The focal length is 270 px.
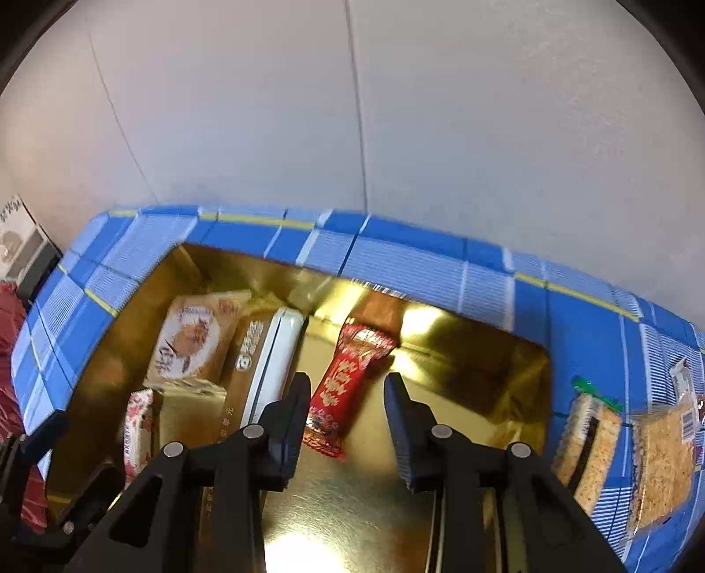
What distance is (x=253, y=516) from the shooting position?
47mm

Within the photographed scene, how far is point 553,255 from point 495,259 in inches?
3.93

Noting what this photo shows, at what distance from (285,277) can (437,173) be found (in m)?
0.167

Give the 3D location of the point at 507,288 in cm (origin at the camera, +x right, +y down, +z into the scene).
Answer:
(12.9, -1.6, 19.0)

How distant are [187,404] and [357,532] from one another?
144mm

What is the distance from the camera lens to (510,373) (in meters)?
0.135

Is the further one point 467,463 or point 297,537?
point 297,537

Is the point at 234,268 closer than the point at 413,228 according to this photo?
Yes

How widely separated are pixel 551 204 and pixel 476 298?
0.427 feet

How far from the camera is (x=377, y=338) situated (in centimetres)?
16.7

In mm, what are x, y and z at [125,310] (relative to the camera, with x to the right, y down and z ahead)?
(-172, 2, 159)

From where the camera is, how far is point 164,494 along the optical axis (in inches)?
1.79

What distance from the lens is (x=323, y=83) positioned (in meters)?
0.173

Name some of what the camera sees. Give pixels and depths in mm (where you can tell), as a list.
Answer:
- blue plaid desk [586, 326]
- seeded bar [584, 433]
- red snack packet [347, 388]: 144 mm
- long brown-and-white bar [269, 366]: 164 mm
- crumbly square pack [661, 462]
- gold tin [476, 388]: 151 mm

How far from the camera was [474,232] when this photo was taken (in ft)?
0.825

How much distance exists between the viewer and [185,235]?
27.6 cm

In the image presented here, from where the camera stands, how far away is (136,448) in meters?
0.130
